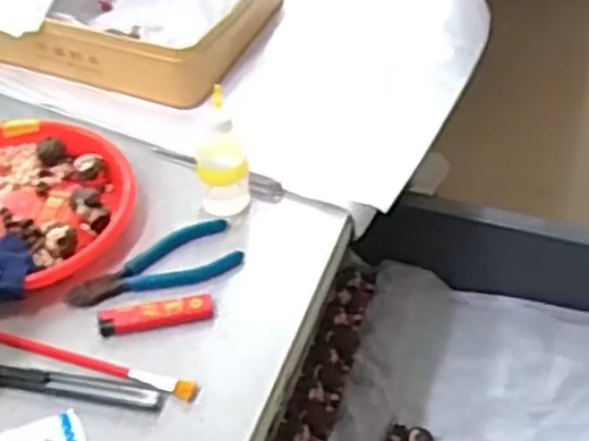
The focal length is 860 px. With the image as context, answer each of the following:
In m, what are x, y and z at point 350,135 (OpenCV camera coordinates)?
(0.047, -0.071, 0.726)

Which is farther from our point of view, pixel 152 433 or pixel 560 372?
pixel 560 372

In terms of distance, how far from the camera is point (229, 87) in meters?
0.76

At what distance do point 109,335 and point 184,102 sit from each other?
0.777 feet

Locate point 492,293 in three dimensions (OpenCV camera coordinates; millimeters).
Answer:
(196, 72, 863)

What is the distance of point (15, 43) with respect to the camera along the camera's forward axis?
73.8 cm

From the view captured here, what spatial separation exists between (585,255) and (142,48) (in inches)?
17.36

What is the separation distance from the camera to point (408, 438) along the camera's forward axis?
0.76 metres

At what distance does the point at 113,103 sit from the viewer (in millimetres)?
734

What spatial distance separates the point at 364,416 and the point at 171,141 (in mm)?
295

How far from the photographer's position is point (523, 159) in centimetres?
198.8

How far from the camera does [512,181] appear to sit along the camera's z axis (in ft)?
6.54

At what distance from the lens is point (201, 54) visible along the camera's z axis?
723 millimetres

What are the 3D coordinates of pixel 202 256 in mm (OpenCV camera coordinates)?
(-67, 26, 622)

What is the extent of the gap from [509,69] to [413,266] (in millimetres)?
1281

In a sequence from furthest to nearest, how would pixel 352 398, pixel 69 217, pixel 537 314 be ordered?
pixel 537 314 > pixel 352 398 > pixel 69 217

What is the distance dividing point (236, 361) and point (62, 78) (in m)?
0.33

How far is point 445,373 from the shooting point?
81.9 centimetres

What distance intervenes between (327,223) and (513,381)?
292 millimetres

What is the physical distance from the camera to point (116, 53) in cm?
73.8

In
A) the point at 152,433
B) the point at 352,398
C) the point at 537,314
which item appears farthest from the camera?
the point at 537,314

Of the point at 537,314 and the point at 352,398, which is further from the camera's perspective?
the point at 537,314

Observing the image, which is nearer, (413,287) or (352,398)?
(352,398)
